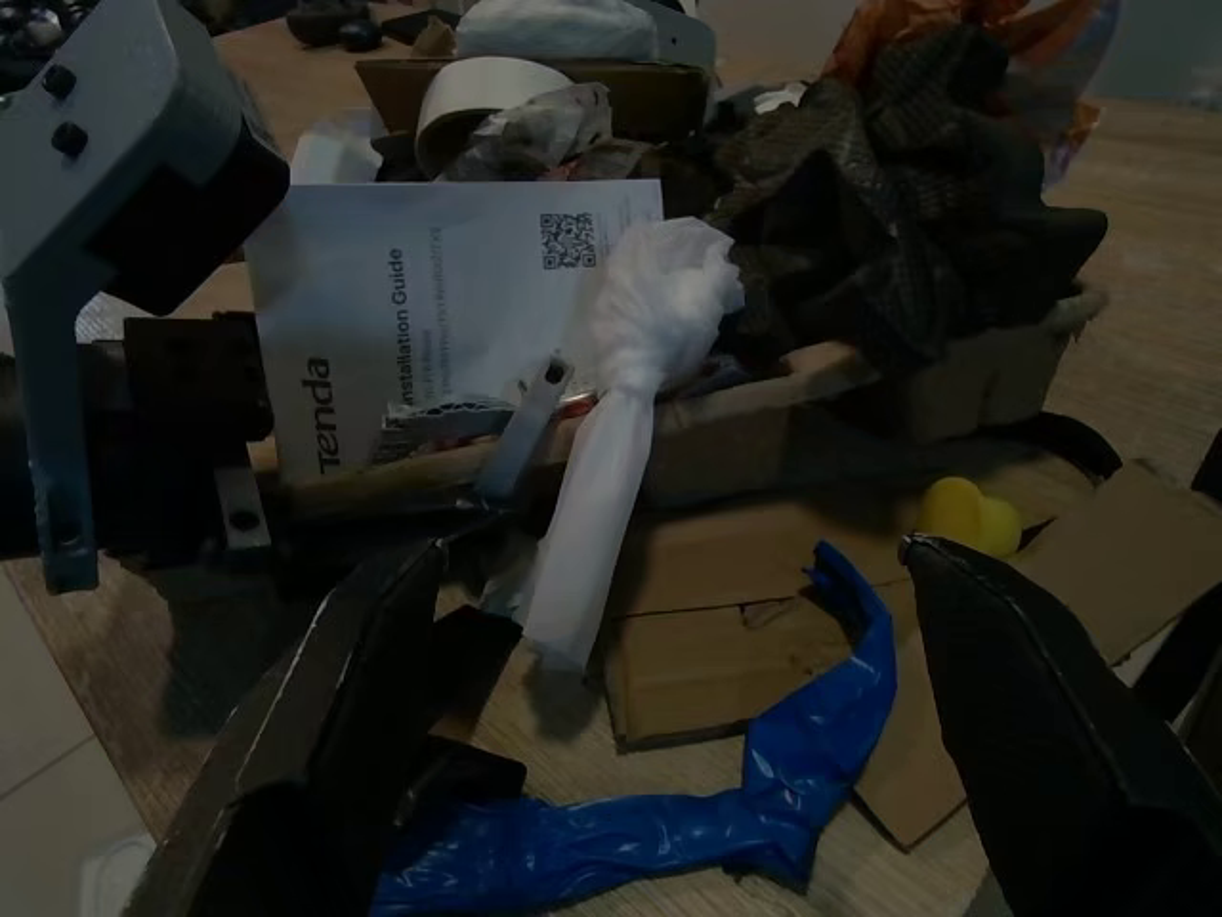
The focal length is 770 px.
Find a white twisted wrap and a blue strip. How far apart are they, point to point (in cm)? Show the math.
White twisted wrap: pixel (631, 423), depth ≈ 21.4 cm
Blue strip: pixel (724, 805), depth ≈ 17.8 cm
Difference across the image ≈ 9.2 cm
Depth difference = 21.4 - 17.8 = 3.6 cm
Distance = √(difference across the image² + depth difference²) = √(9.2² + 3.6²) = 9.9 cm
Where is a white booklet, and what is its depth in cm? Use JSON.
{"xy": [422, 323], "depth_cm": 22.5}
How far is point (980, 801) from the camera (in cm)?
8.3
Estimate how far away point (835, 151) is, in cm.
22.8
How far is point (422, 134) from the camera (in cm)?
31.8
